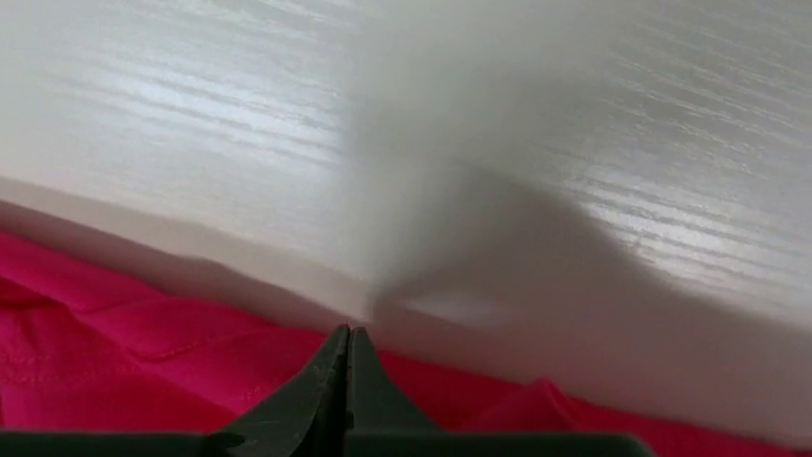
1. How far does the red cloth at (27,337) sit to either side of the jaws? Use mm. Roughly is fine. Digits only. Positive means right.
-92
